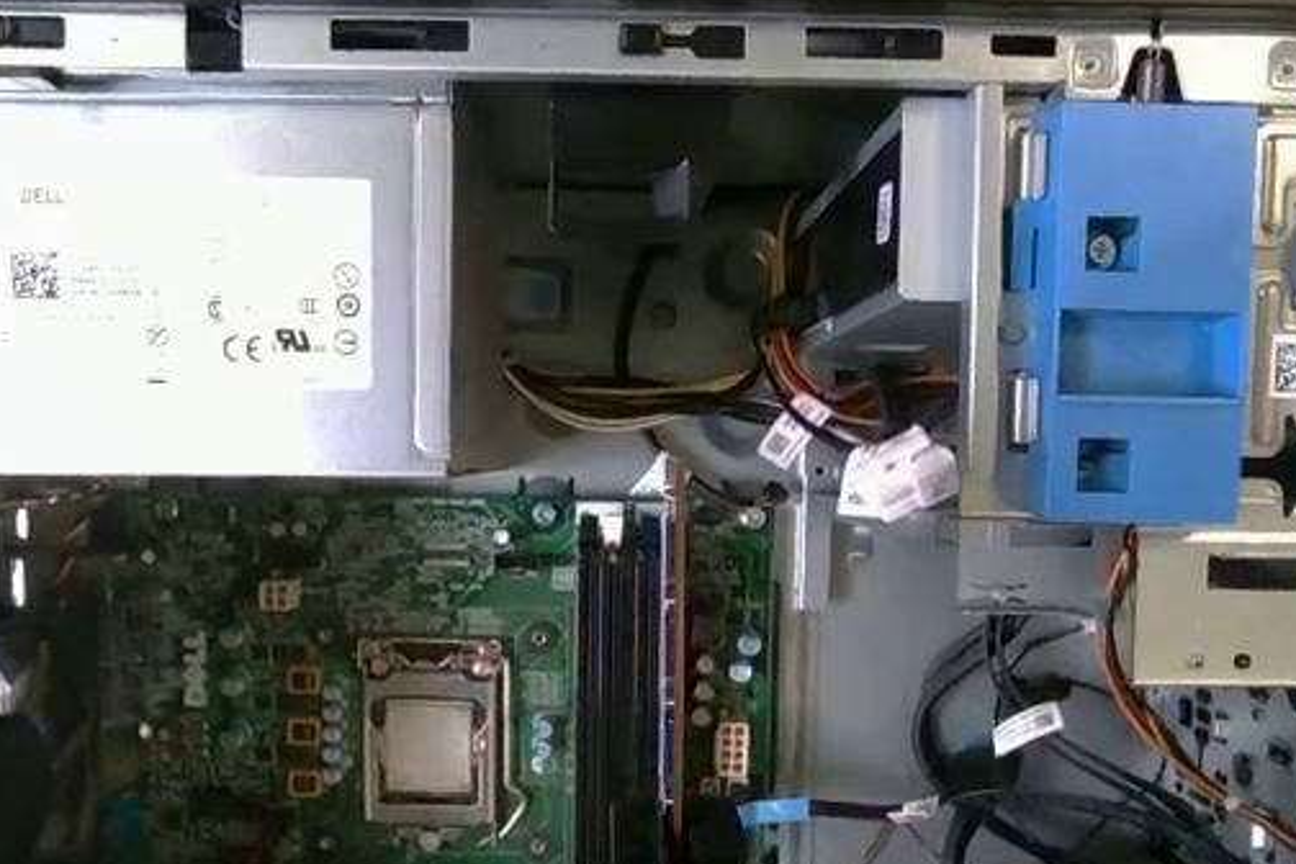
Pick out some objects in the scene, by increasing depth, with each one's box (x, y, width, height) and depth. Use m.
- blue plastic drive bracket: [1008, 100, 249, 425], 0.199 m
- multicolored wire bundle: [504, 195, 453, 252], 0.332 m

